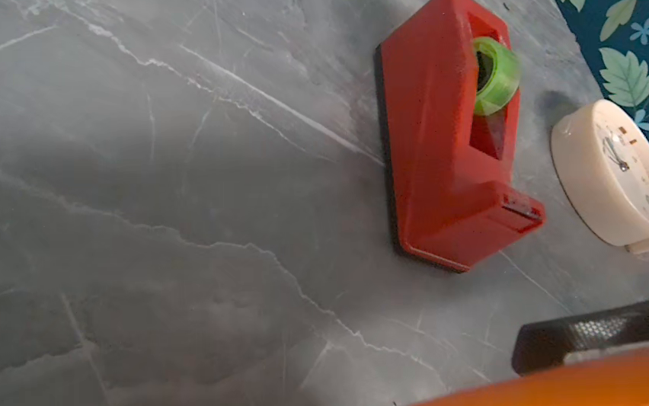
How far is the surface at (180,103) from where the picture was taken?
The depth is 252mm.
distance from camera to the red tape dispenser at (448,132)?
Looks like 303mm.
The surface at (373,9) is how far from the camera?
It's roughly 401mm from the lens.
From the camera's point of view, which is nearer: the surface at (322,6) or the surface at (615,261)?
Pretty sure it's the surface at (322,6).
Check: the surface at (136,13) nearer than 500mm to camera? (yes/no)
yes
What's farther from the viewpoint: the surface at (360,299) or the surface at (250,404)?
Farther: the surface at (360,299)
